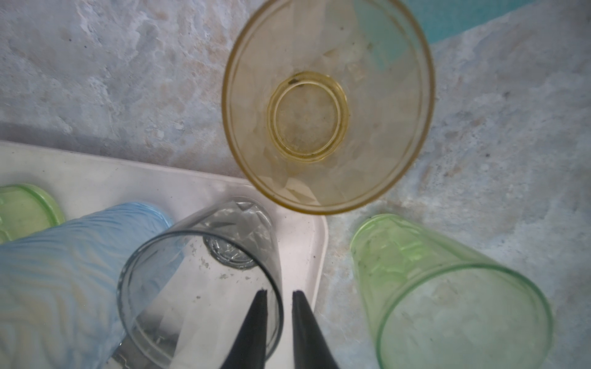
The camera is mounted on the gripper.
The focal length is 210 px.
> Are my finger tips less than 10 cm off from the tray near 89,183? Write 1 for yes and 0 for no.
0
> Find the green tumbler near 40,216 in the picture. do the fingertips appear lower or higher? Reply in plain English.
The fingertips are lower in the picture.
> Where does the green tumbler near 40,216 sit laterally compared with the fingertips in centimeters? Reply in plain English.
Measured sideways from the fingers, the position of the green tumbler near 40,216 is 18.8 cm to the left.
